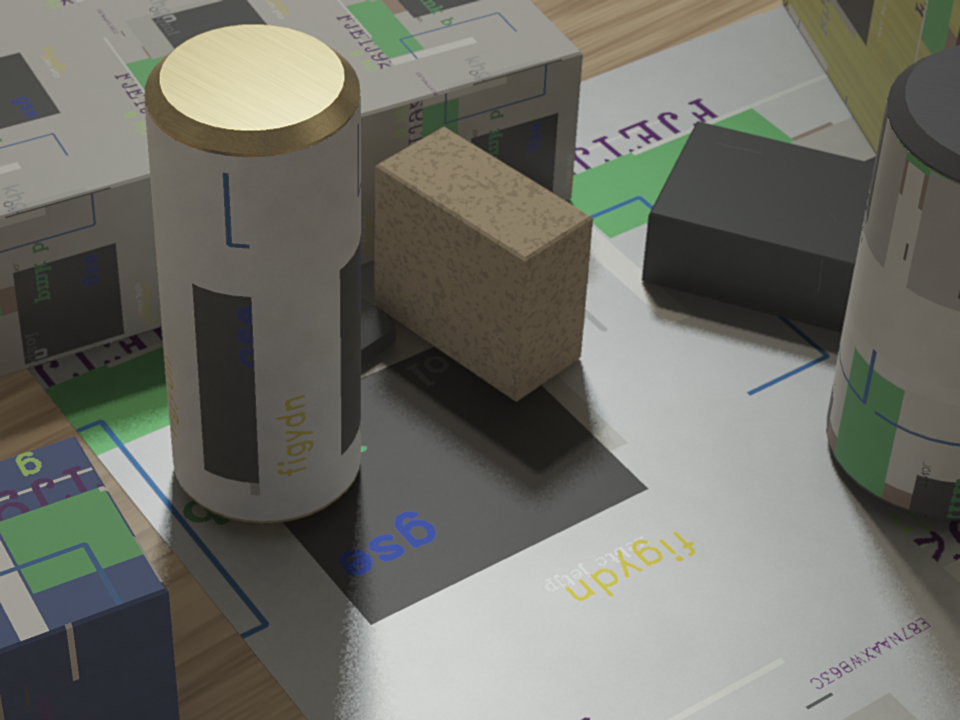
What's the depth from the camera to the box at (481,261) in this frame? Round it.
It's 25 in away.

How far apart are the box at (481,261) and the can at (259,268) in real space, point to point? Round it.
Around 4 in, point to point.

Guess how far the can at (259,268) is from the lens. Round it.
The depth is 22 in.

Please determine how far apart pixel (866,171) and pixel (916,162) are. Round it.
6 in or so.

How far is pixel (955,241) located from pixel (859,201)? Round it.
It comes to 5 in.

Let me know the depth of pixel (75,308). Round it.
Pixel (75,308) sits about 26 in away.

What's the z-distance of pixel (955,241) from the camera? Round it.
Roughly 22 in.

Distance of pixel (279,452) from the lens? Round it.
Maybe 24 in.

